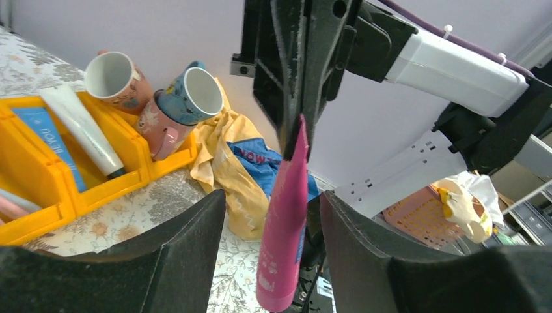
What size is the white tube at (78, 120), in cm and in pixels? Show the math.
Real size ≈ 16.1 cm
Edges: (52, 87), (122, 174)
Size in pixels = sqrt((122 - 52)^2 + (174 - 87)^2) = 112 px
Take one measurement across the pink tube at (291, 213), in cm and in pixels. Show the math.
Real size ≈ 2.1 cm
Edges: (268, 210), (306, 216)
Size in pixels = sqrt((306 - 268)^2 + (216 - 210)^2) = 38 px
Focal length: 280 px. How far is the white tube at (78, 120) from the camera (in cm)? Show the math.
Depth = focal length * real size / size in pixels = 280 * 16.1 / 112 = 40.2 cm
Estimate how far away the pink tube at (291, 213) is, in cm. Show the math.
Depth = focal length * real size / size in pixels = 280 * 2.1 / 38 = 15.5 cm
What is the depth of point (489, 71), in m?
0.304
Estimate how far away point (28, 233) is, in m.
0.310
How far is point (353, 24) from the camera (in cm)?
18.9
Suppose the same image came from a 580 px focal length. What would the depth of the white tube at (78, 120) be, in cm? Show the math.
Depth = focal length * real size / size in pixels = 580 * 16.1 / 112 = 83.4 cm
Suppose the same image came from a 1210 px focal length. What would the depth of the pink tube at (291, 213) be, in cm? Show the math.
Depth = focal length * real size / size in pixels = 1210 * 2.1 / 38 = 66.9 cm
